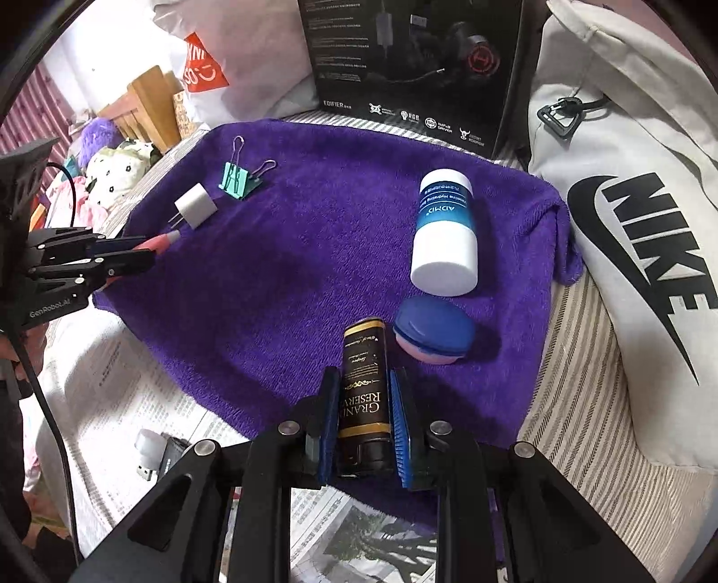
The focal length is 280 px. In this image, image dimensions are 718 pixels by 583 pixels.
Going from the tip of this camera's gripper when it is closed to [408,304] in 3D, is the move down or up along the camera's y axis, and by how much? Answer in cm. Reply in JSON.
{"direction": "up", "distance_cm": 3.7}

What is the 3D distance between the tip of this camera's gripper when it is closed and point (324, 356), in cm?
2.9

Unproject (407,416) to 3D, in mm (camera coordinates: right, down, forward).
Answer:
(13, 35, 81)

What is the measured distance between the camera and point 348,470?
0.094 meters

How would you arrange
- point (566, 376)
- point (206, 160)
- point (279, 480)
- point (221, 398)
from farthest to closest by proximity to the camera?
point (206, 160) → point (566, 376) → point (221, 398) → point (279, 480)

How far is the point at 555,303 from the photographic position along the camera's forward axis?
0.150m

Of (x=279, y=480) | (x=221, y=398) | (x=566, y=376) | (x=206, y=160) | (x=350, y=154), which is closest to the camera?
(x=279, y=480)

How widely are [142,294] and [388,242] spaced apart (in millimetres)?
201

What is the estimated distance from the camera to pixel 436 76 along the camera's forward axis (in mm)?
168

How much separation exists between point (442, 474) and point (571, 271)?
0.167 meters

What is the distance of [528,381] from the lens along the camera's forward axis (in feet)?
0.328

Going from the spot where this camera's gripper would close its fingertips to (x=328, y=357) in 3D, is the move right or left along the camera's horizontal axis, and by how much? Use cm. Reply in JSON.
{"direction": "left", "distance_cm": 2.1}

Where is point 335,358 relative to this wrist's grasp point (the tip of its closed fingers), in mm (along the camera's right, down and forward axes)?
(-17, -9, 14)

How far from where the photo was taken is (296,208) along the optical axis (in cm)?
19.3

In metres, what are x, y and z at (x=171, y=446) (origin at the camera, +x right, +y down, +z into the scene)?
(-0.121, 0.088, 0.124)

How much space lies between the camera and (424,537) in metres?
0.101

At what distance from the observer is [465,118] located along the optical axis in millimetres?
191

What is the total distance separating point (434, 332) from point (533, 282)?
0.065m

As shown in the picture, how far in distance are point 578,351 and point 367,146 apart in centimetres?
20.8

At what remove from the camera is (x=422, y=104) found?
0.660 ft

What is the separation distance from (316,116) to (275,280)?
0.755 feet

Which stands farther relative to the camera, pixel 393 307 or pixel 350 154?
pixel 350 154

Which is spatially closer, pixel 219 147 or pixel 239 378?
pixel 239 378

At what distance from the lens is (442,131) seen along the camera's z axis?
0.710 ft

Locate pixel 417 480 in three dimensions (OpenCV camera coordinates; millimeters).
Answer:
(14, 47, 62)

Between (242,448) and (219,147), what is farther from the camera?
(219,147)

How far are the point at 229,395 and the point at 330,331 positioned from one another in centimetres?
6.3
